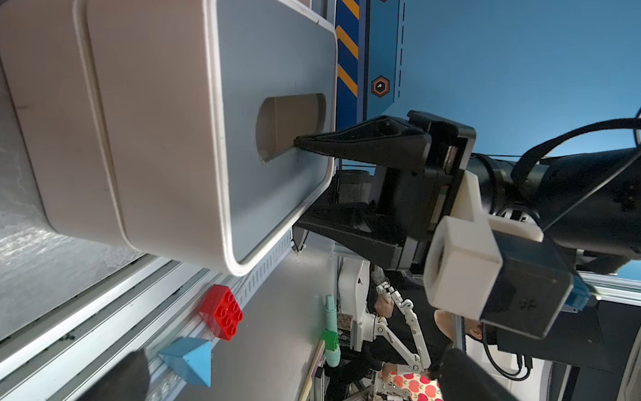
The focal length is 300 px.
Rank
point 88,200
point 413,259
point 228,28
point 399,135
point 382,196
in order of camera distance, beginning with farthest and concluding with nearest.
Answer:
point 382,196, point 413,259, point 399,135, point 88,200, point 228,28

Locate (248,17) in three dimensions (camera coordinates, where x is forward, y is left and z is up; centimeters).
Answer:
(12.0, 2.9, 6.9)

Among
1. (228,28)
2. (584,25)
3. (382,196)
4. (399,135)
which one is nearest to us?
(228,28)

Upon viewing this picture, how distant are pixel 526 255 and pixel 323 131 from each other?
0.151 meters

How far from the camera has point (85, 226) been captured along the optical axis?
15.1 centimetres

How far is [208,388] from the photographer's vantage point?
0.333m

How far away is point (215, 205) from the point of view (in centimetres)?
12.0

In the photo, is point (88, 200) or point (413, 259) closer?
point (88, 200)

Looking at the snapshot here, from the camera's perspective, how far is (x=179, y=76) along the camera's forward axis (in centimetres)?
10.8

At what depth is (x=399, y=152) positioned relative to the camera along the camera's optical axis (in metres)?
0.189

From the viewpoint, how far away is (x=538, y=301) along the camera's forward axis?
0.420ft

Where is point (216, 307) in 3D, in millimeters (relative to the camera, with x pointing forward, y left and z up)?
(301, 106, -101)

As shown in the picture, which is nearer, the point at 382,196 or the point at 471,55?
the point at 382,196

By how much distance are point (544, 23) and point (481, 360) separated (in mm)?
849

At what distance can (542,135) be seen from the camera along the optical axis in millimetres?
692

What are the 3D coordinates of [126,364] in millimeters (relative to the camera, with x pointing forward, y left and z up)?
(79, 52, -41)

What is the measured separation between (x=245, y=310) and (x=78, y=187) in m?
0.295

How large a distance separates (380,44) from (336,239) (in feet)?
2.148

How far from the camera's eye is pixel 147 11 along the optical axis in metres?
0.107

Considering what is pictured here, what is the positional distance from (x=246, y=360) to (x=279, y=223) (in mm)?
321

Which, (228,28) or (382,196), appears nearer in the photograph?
(228,28)

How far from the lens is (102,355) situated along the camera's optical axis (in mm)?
208

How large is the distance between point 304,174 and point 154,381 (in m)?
0.212
